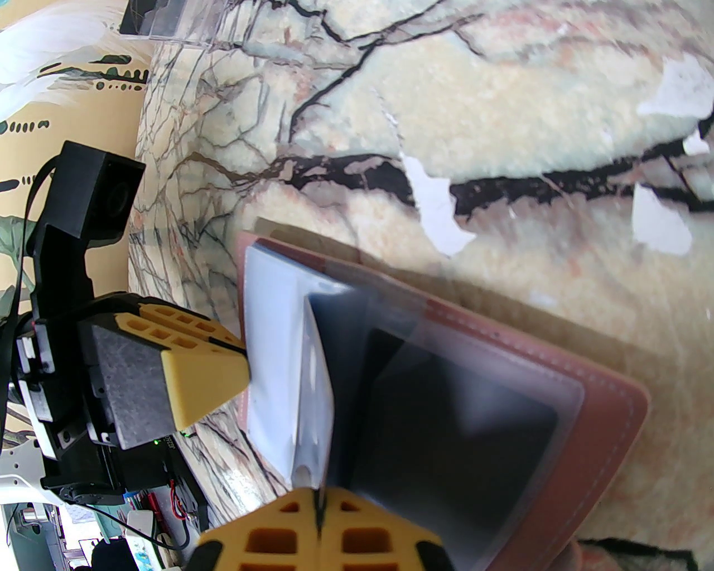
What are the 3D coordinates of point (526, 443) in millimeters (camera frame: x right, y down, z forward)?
(43, 33, 65)

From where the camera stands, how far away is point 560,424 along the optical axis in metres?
0.059

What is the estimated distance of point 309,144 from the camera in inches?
5.13

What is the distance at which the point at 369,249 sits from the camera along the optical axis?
4.37 inches

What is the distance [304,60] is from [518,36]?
0.091m

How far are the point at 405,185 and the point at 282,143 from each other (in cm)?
6.9

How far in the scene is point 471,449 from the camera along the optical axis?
0.253ft

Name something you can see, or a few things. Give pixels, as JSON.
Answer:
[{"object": "clear plastic box", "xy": [167, 17]}]

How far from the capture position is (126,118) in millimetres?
482

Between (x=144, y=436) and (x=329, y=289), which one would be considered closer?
(x=329, y=289)

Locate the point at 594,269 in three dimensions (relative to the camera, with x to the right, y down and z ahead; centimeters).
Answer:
(5.4, -0.4, 5.9)

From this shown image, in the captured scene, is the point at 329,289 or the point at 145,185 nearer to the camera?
the point at 329,289

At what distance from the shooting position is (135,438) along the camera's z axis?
5.47 inches

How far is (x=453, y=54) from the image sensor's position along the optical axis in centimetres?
7.9

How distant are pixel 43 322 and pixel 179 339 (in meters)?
0.062

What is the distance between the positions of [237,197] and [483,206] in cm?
13.1

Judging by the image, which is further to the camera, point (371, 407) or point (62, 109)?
point (62, 109)

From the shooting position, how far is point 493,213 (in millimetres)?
77
